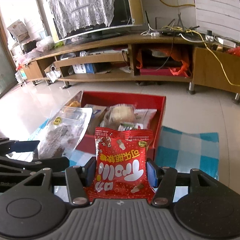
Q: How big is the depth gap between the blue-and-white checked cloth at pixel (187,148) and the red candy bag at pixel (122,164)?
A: By about 16.6 centimetres.
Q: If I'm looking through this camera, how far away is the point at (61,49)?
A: The point at (61,49) sits about 107.4 centimetres away.
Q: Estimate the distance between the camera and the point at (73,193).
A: The camera is 6.0 centimetres from the point at (73,193).
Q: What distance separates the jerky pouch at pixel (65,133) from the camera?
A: 19.4 centimetres.
